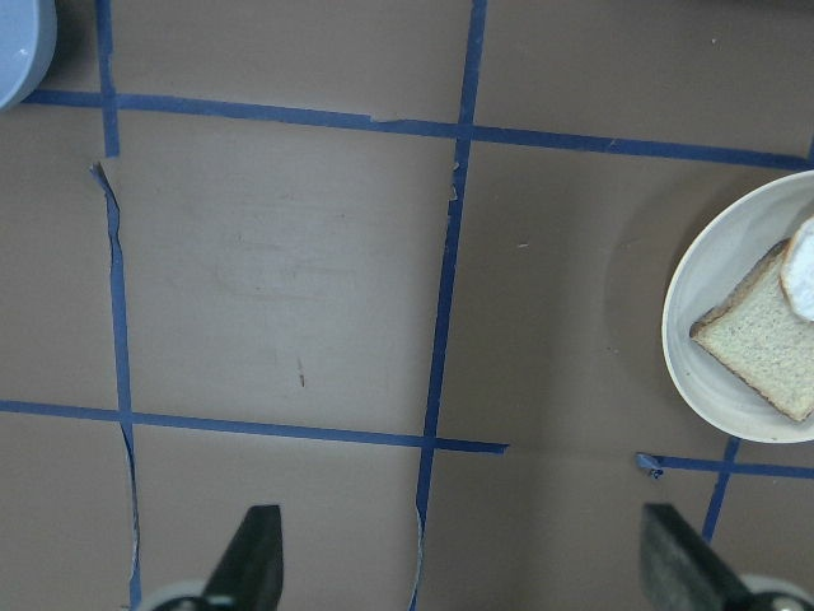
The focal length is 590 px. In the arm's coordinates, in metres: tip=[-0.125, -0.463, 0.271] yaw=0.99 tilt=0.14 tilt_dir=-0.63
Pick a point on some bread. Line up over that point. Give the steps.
Bread: at (753, 331)
Spot straight below the gripper: (431, 288)
Error right in the image ~ 0.227 m
Error up in the image ~ -0.031 m
Image right, in the arm's axes = (cos(yaw), sin(yaw)) = (cos(0.99), sin(0.99)) = (0.549, 0.836)
Image up, in the arm's axes = (-sin(yaw), cos(yaw)) = (-0.836, 0.549)
Move = error right * image right + error up * image up = 0.227 * (0.549, 0.836) + (-0.031) * (-0.836, 0.549) = (0.151, 0.173) m
New position = tip + move = (-0.125, -0.463) + (0.151, 0.173) = (0.026, -0.290) m
Length of the move = sqrt(0.151**2 + 0.173**2) = 0.230 m
Lined up to begin with (within 0.02 m)? 0.230 >= 0.02, so no
